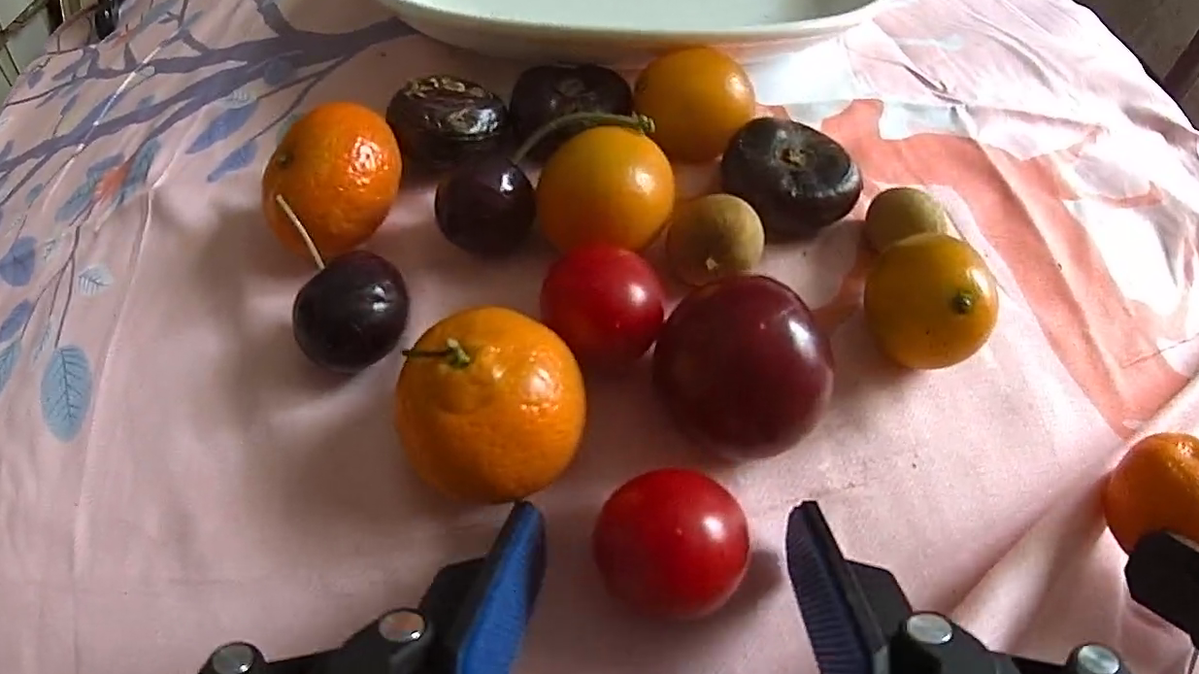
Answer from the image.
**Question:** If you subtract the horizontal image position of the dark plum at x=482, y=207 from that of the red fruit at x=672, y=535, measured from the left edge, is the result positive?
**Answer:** yes

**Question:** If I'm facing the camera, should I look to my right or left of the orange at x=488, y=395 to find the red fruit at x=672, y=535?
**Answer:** left

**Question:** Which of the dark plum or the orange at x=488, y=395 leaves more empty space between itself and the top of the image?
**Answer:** the orange

